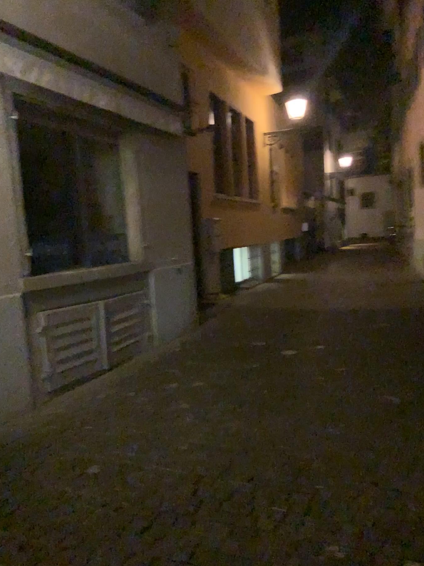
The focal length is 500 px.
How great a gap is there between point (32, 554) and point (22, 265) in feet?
8.49

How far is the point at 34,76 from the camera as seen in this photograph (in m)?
4.14

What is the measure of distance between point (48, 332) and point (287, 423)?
234 centimetres

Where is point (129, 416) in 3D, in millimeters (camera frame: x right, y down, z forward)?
(-670, 1088, 4045)

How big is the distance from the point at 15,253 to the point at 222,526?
2832mm

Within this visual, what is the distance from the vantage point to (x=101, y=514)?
2.70m

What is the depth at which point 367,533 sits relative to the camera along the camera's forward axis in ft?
8.16

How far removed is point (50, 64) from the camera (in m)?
4.31

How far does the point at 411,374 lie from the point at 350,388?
68cm

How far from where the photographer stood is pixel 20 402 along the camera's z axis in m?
4.20

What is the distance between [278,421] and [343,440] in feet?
1.81

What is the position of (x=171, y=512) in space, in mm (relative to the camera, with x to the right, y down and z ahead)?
(-220, 1247, 2703)

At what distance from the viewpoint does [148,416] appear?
13.3ft

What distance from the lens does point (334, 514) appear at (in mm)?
2655

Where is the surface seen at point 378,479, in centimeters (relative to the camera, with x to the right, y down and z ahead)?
(101, 119, 300)

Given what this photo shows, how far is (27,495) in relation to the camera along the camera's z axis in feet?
9.48

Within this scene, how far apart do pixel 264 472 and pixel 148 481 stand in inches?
28.6

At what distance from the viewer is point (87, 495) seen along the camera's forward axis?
2880 mm
